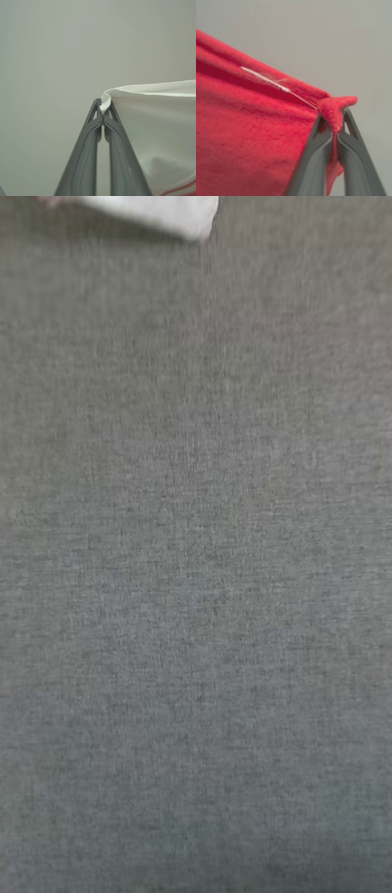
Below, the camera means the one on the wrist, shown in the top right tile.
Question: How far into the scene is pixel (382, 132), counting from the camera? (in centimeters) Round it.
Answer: It's about 33 cm away.

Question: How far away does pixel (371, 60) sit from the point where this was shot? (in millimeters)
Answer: Close to 282 mm.

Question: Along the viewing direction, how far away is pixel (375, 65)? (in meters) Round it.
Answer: Pixel (375, 65) sits about 0.28 m away.

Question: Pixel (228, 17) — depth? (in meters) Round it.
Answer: It's 0.39 m away.

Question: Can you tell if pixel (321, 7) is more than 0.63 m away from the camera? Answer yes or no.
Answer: no

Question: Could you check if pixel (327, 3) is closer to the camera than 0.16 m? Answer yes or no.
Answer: no

